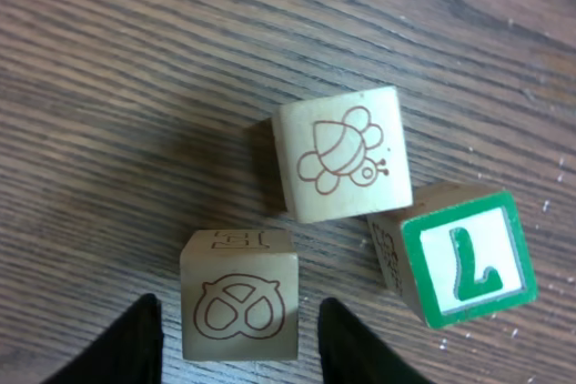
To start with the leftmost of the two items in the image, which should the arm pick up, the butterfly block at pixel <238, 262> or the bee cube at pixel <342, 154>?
The butterfly block

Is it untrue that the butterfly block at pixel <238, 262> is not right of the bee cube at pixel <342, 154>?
No

